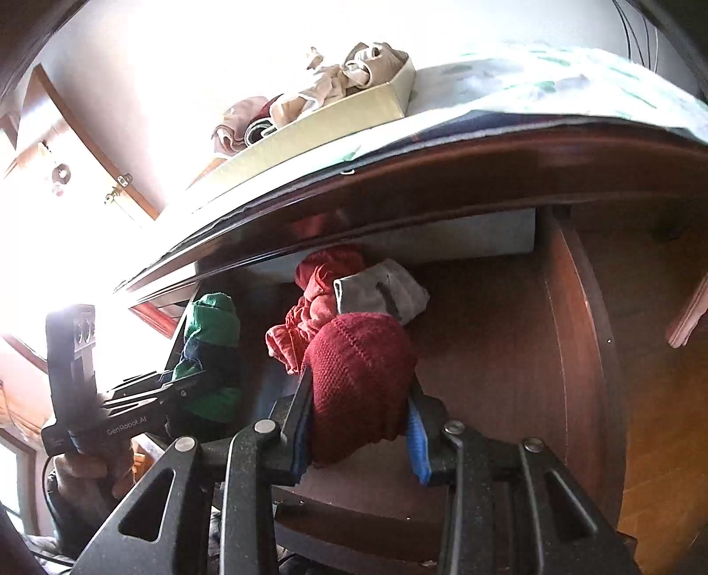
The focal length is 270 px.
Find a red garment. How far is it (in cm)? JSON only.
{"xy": [359, 358], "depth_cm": 9.3}
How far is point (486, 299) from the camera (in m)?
0.229
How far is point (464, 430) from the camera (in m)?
0.071
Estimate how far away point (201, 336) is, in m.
0.191
